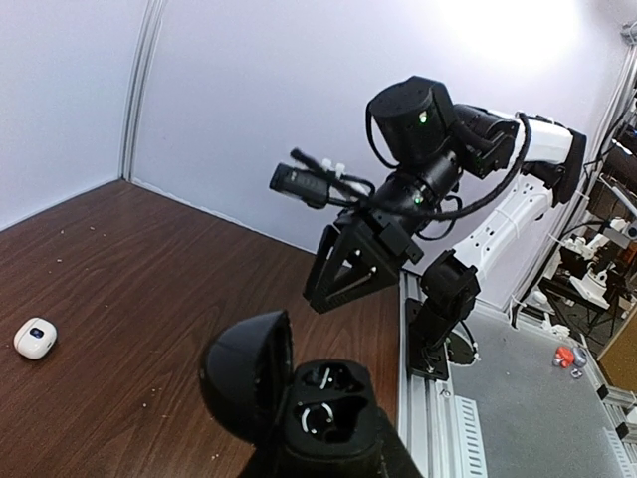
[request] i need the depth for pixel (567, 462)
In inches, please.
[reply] 13.8 inches
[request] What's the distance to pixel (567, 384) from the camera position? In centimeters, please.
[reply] 52.6 centimeters
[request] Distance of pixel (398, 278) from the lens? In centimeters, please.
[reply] 28.7 centimeters
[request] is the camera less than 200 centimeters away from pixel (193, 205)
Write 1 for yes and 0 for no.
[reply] 1
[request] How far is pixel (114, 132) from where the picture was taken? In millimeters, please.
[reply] 662 millimeters
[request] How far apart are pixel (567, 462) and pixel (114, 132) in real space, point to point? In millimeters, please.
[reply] 1114 millimeters
